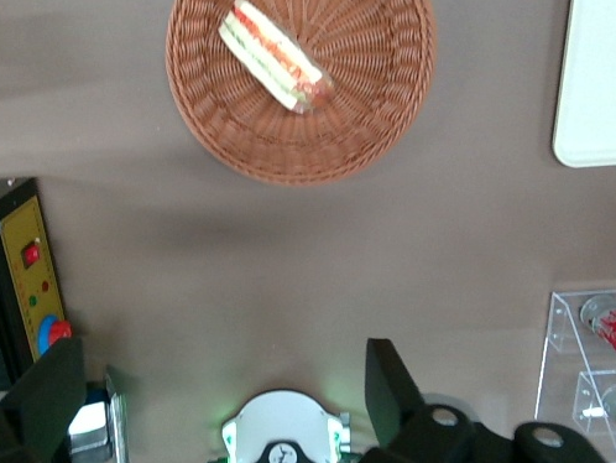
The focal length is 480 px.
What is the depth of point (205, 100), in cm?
56.8
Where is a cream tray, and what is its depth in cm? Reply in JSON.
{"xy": [614, 51], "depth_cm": 56.7}
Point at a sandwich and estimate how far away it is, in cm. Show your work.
Position in the image: (273, 56)
Endpoints: (252, 75), (289, 37)
Apparent size = sqrt((289 - 252)^2 + (75 - 37)^2) = 53 px
True size: about 5.4 cm
Distance = focal length * true size / apparent size = 480 * 5.4 / 53 = 48.9 cm
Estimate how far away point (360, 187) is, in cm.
62.5
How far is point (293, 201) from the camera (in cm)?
63.2
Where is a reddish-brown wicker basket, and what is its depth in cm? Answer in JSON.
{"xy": [238, 136], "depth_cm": 58.1}
